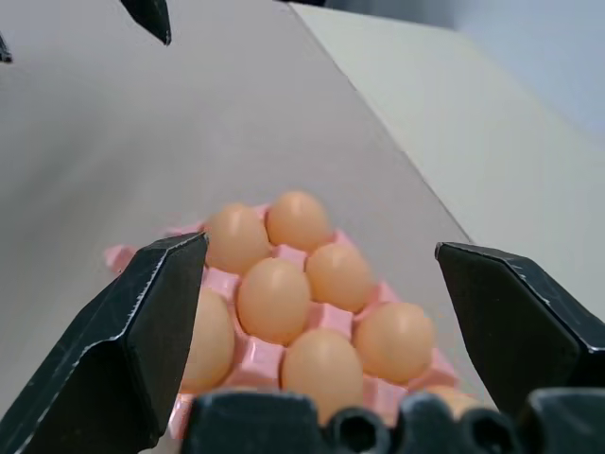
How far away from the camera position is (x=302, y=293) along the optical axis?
18.7cm

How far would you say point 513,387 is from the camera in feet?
0.23

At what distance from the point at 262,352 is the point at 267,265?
0.04m

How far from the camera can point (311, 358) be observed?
0.17 metres

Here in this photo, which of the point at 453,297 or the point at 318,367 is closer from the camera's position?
the point at 453,297

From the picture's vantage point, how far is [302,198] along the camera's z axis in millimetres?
241

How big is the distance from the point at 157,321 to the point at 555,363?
0.07 meters

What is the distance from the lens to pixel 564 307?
0.06 metres

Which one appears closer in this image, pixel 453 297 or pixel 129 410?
pixel 129 410

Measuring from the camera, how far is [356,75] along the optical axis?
49.4 centimetres

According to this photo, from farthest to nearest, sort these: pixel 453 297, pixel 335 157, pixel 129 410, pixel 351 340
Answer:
pixel 335 157
pixel 351 340
pixel 453 297
pixel 129 410

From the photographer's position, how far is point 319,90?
437 mm

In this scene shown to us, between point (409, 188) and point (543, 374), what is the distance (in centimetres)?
29.7

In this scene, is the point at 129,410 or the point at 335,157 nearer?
the point at 129,410

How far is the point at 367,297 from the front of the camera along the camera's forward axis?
8.27 inches

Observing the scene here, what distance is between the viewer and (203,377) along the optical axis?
0.16 meters

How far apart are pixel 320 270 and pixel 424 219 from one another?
0.495 ft

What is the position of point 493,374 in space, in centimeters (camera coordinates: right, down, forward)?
(4.0, 3.0, 7.6)

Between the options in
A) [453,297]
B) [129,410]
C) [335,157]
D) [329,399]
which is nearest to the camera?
[129,410]

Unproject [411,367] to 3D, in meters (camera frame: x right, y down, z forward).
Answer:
(0.056, 0.069, 0.183)

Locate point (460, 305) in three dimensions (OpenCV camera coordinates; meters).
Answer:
(0.040, 0.019, 0.090)

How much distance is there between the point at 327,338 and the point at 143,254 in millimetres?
118
